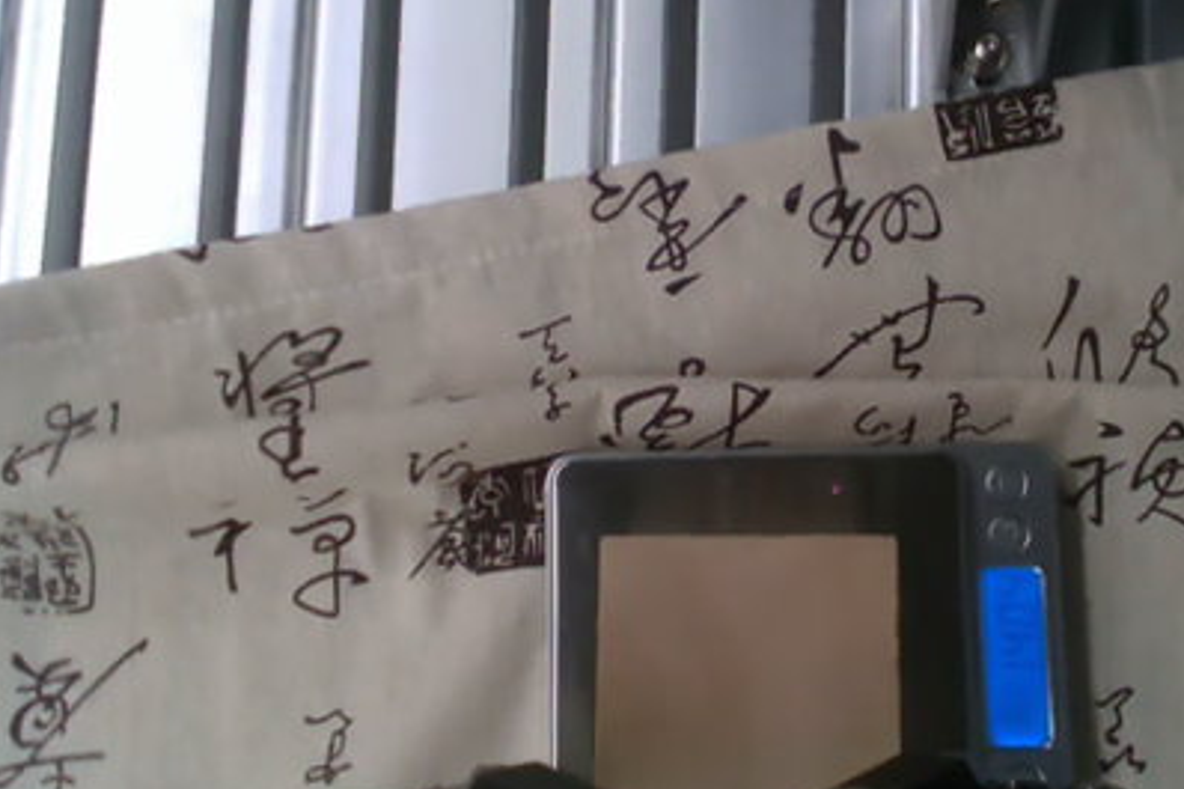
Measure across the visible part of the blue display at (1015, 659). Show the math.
Real size ≈ 4.2 cm
Edges: (1010, 571), (1021, 749)
Size in pixels = √((1021 - 1010)² + (749 - 571)²) = 178 px
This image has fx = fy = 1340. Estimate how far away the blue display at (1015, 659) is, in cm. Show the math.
Distance from the camera = focal length · real size / size in pixels = 1340 · 4.2 / 178 = 31.6 cm
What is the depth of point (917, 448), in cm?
32.8
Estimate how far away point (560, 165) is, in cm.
34.9
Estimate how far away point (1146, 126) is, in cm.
34.6
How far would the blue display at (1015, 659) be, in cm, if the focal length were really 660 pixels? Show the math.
Distance from the camera = focal length · real size / size in pixels = 660 · 4.2 / 178 = 15.6 cm
